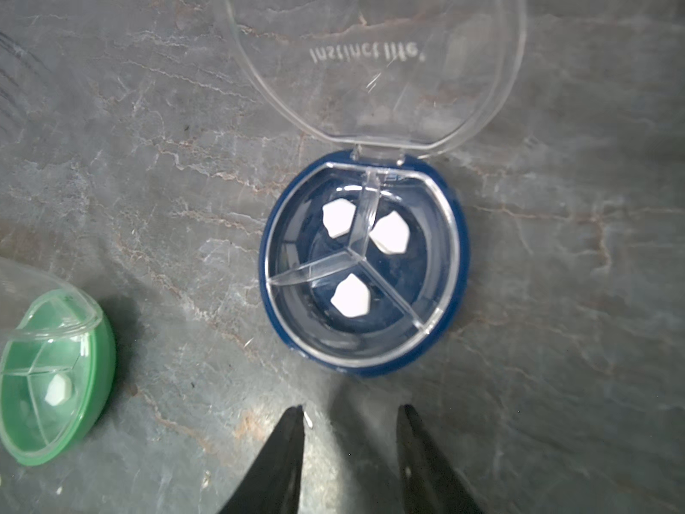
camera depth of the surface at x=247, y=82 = 6 in
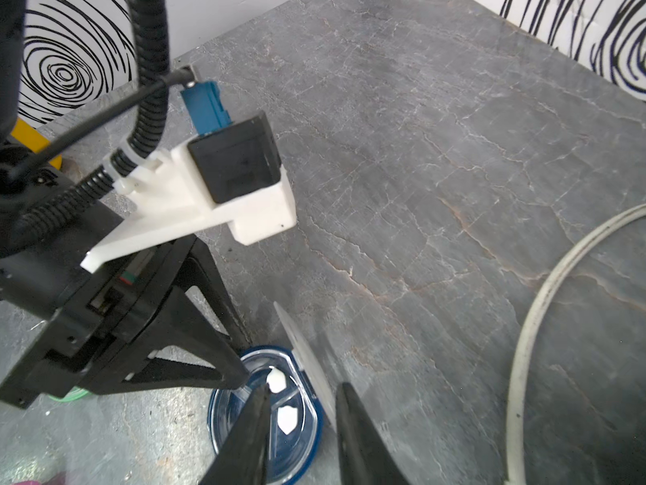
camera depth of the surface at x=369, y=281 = 8 in
